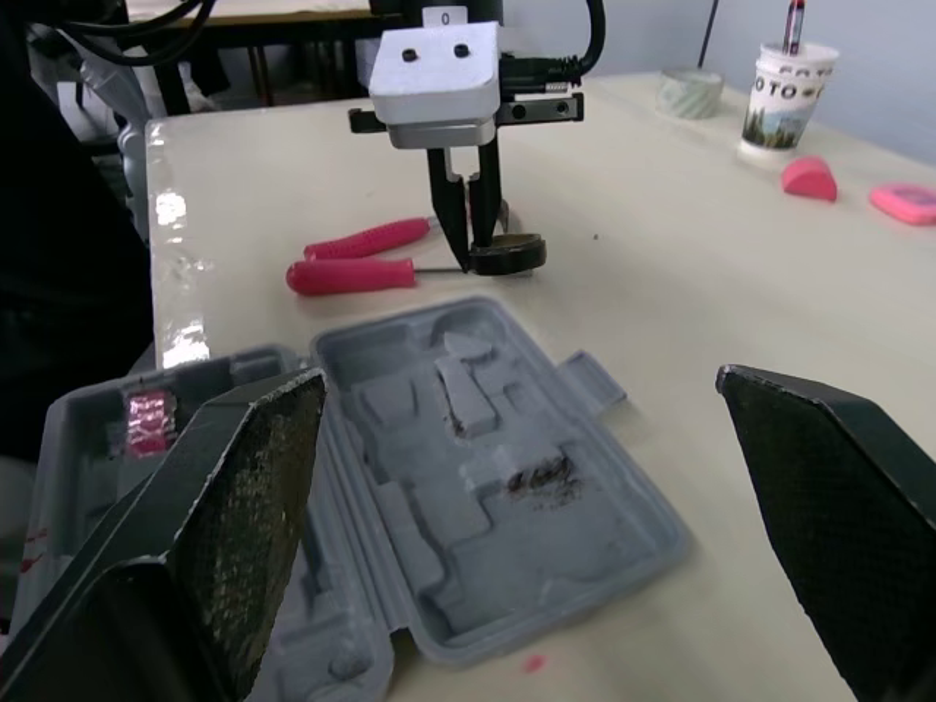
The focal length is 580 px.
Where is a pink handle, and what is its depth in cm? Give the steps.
Pixel: (385, 237)
Edge pixels: (308, 258), (428, 225)
Apparent size = sqrt((428 - 308)^2 + (258 - 225)^2) = 124 px
True size ≈ 9.5 cm
Distance from the camera = focal length * true size / apparent size = 580 * 9.5 / 124 = 44.4 cm
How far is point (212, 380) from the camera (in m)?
0.306
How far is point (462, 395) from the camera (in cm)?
30.0
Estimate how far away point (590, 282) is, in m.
0.404
